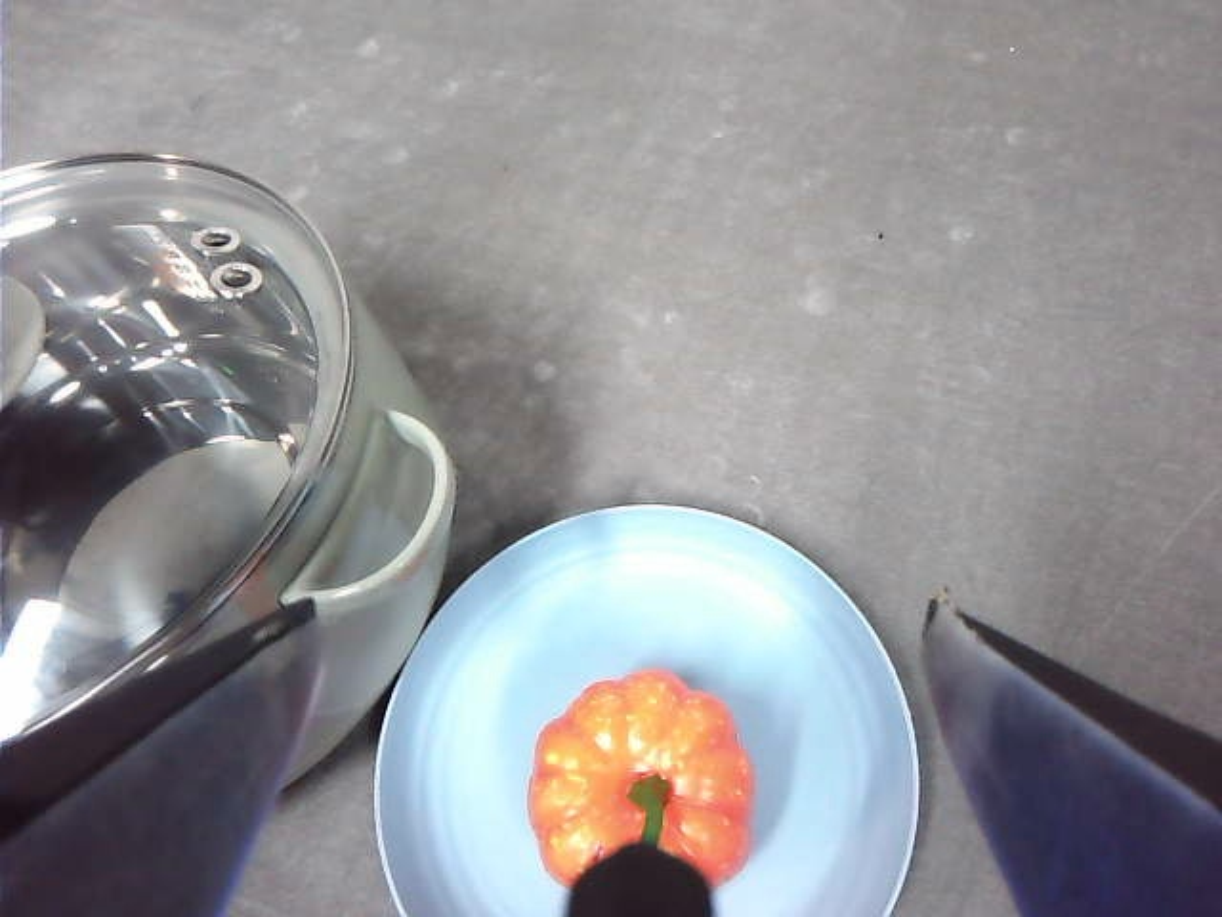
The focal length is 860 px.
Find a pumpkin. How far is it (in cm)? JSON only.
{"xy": [640, 767], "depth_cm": 28.4}
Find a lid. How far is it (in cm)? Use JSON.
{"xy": [134, 383], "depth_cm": 38.4}
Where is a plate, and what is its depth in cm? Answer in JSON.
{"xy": [631, 575], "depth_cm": 37.2}
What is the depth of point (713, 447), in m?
0.41
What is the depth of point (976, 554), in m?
0.37
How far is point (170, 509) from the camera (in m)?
0.39
